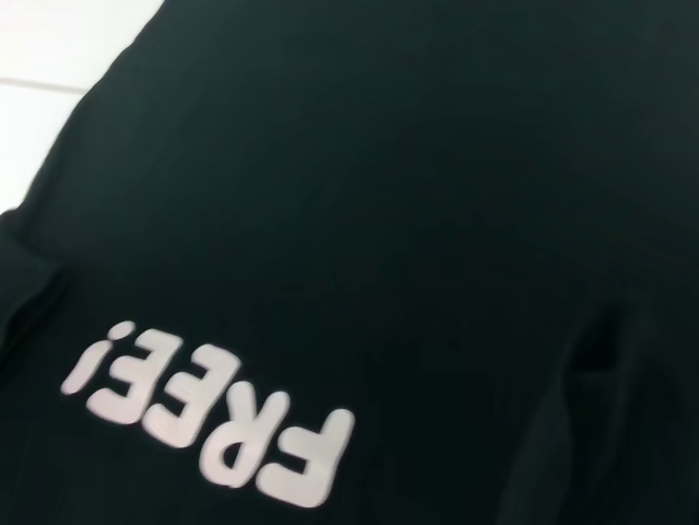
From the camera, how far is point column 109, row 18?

Point column 109, row 18 has a depth from the camera of 62.4 cm.

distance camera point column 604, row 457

Point column 604, row 457 is at a depth of 25.8 cm.

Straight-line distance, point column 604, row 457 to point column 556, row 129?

Taking depth into account, point column 604, row 457 and point column 556, row 129 are 18.4 cm apart.

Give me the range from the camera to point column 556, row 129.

The estimated depth of point column 556, row 129 from the camera is 36.6 cm.

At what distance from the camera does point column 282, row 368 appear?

From the lens, point column 282, row 368 is about 33.0 cm away.

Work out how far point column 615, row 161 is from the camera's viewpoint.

From the viewpoint of this photo, point column 615, row 161 is 34.0 cm away.

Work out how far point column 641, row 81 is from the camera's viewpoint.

The range from the camera to point column 641, row 81 is 36.6 cm.

